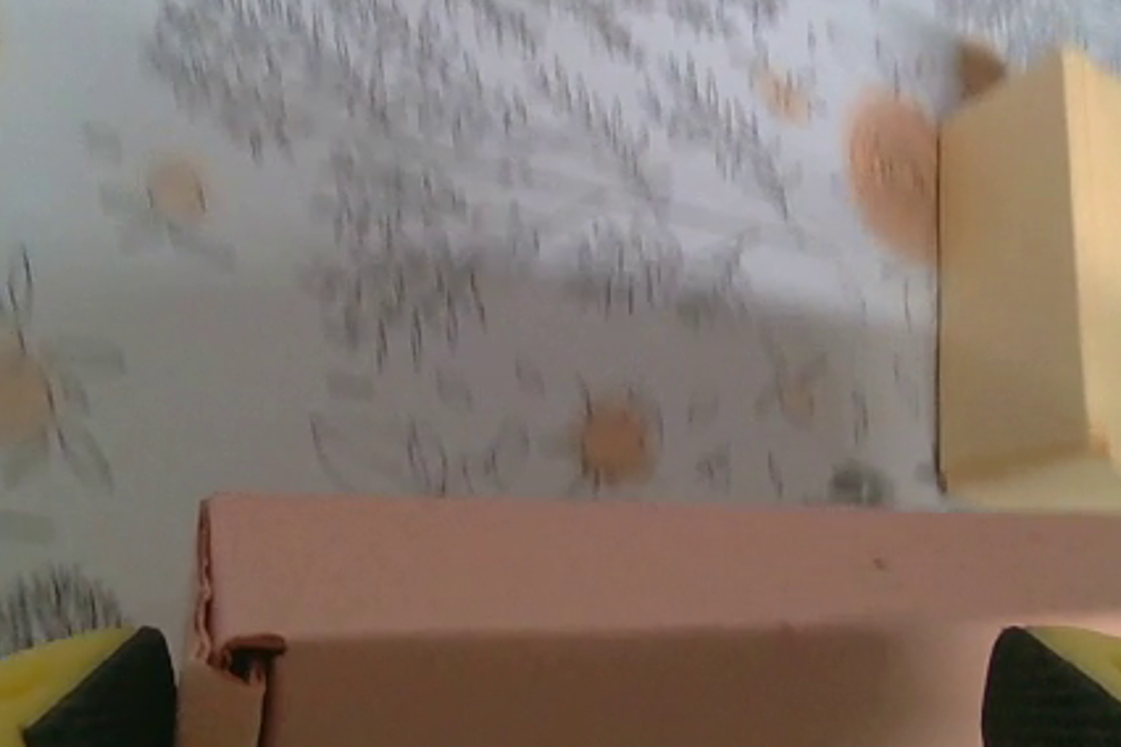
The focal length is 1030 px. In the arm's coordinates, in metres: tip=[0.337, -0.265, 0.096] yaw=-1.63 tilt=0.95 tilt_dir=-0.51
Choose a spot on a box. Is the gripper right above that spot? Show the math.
Box: at (469, 716)
Where the gripper would land: (583, 679)
Gap right in the image ≈ -0.011 m
Gap up in the image ≈ -0.003 m
Image right, in the arm's axes = (cos(yaw), sin(yaw)) = (cos(-1.63), sin(-1.63)) = (-0.059, -0.998)
Image up, in the arm's axes = (-sin(yaw), cos(yaw)) = (0.998, -0.059)
Move = gap right · image right + gap up · image up = -0.011 · (-0.059, -0.998) + (-0.003) · (0.998, -0.059) = (-0.002, 0.011) m
New position = tip + move = (0.337, -0.265) + (-0.002, 0.011) = (0.335, -0.254) m
Length of the move = √((-0.002)² + 0.011²) = 0.011 m
Lined up (within 0.02 m)? 0.011 < 0.02, so yes
